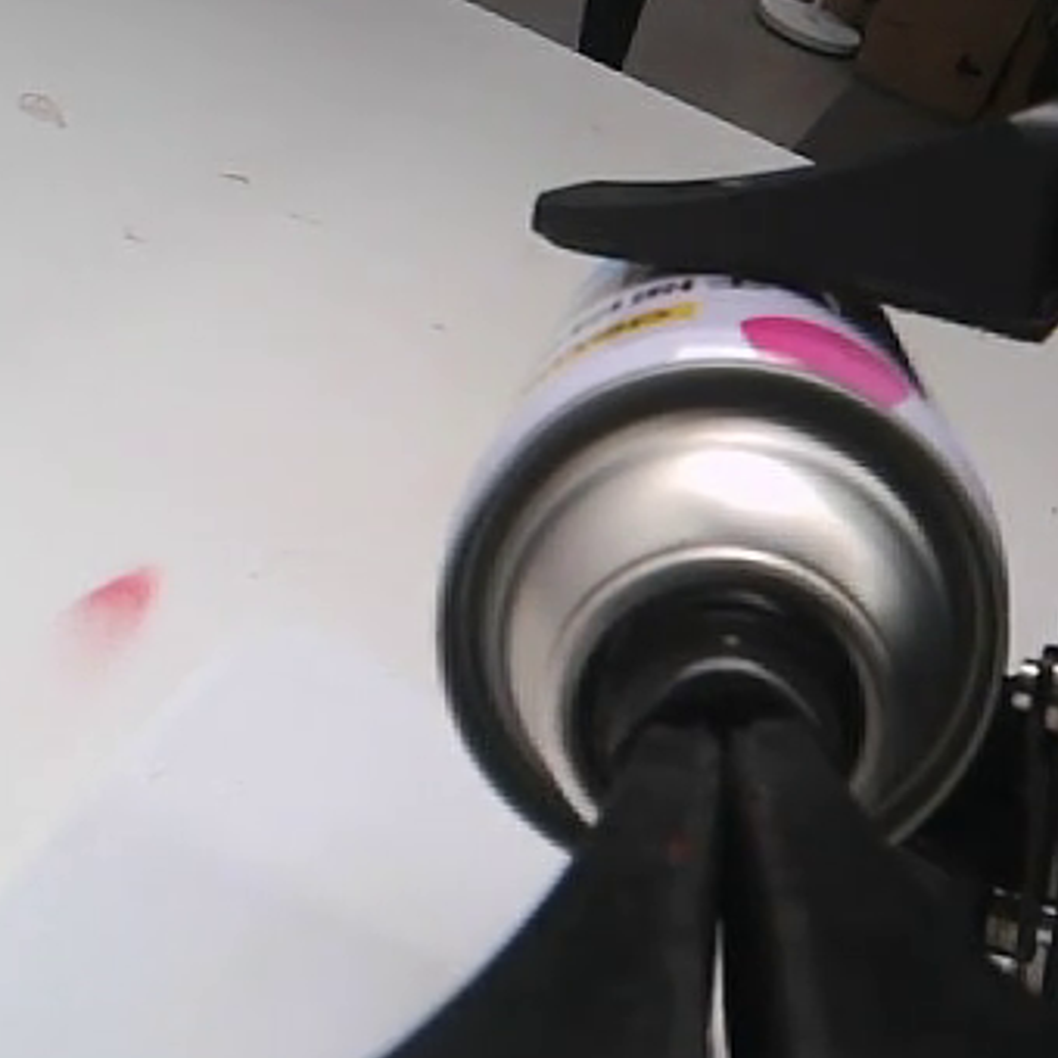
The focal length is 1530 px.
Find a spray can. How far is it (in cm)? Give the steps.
Location: (732, 543)
Opposite edges: (443, 560), (1000, 540)
Apparent size = √((1000 − 443)² + (560 − 540)²) = 557 px
True size ≈ 5.5 cm
Distance = focal length × true size / apparent size = 1530 × 5.5 / 557 = 15.1 cm
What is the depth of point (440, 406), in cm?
48.7
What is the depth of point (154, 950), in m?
0.303
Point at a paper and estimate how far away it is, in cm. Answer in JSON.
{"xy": [129, 966], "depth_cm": 29.8}
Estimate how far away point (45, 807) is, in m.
0.321
